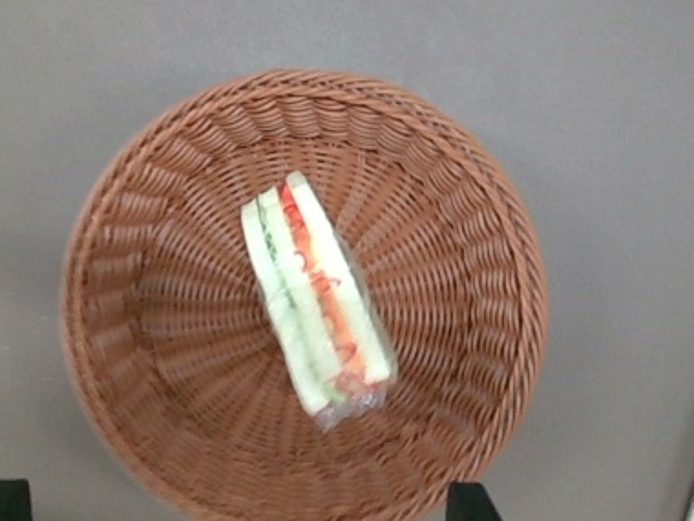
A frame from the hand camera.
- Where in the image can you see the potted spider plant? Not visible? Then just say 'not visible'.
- not visible
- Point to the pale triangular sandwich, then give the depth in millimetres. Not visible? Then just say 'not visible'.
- (313, 297), 385 mm
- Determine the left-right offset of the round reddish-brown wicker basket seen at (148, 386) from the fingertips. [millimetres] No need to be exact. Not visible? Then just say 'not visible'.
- 85 mm to the left
